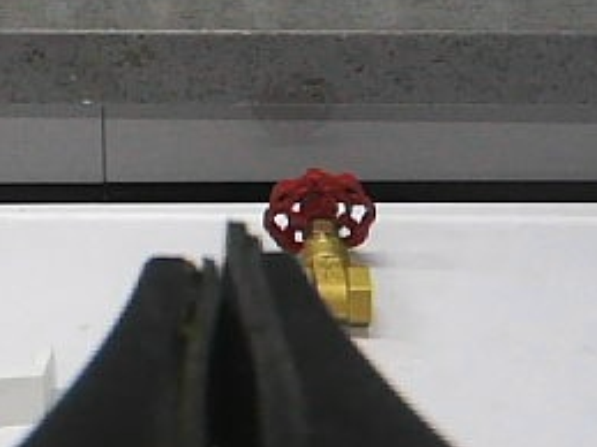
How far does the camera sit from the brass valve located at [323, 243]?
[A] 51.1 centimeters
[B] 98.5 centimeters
[A] 51.1 centimeters
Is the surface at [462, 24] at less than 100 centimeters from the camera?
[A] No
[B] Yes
[B] Yes
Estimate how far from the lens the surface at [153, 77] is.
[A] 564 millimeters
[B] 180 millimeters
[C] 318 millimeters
[A] 564 millimeters
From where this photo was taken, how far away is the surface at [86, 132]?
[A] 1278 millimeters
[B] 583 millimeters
[B] 583 millimeters
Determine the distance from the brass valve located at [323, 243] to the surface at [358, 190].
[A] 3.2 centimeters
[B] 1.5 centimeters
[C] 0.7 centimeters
[A] 3.2 centimeters
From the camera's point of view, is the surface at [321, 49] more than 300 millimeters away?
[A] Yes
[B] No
[A] Yes
